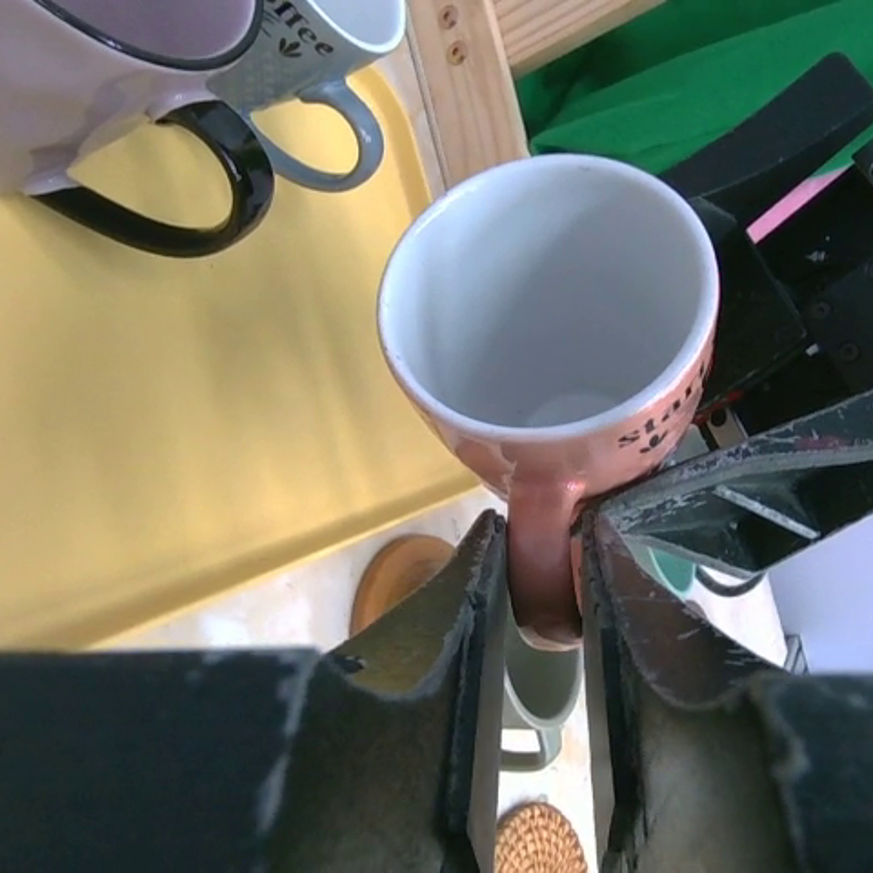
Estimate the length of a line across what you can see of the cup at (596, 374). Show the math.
Actual size ≈ 5.6 cm
Edges: (450, 448), (715, 315)
Size in pixels = √((715 - 450)² + (448 - 315)²) = 297 px
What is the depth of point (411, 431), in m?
0.331
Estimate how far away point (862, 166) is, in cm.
20.5
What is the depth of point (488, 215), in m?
0.151
